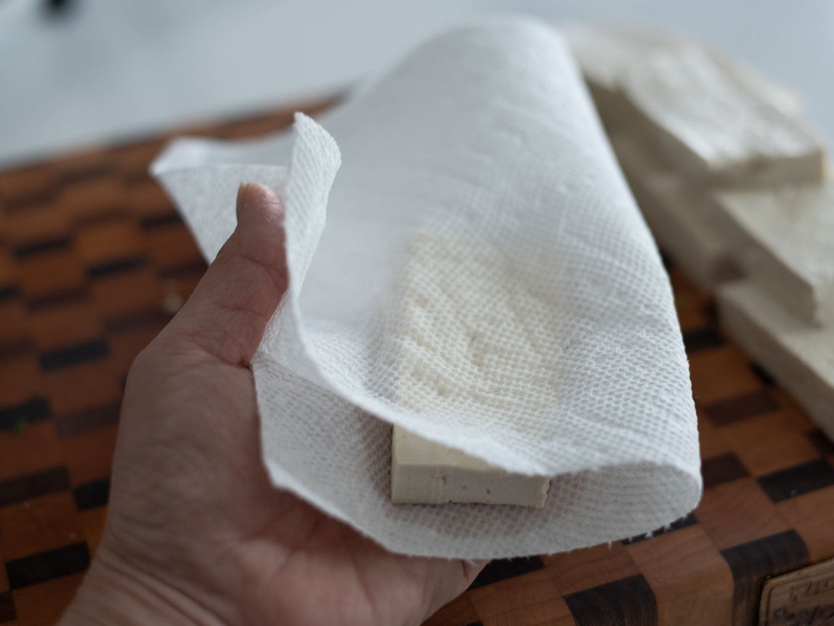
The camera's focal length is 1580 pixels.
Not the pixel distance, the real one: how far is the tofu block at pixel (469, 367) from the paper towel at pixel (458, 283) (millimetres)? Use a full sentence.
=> The real-world distance between the tofu block at pixel (469, 367) and the paper towel at pixel (458, 283) is approximately 37 mm.
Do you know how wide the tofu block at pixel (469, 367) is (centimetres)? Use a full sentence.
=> The real width of the tofu block at pixel (469, 367) is roughly 4.8 cm.
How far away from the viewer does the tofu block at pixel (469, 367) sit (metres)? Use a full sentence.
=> Relative to the camera, the tofu block at pixel (469, 367) sits at a depth of 0.472 m.
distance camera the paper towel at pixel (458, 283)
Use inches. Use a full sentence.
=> Looking through the camera, the paper towel at pixel (458, 283) is about 19.6 in away.
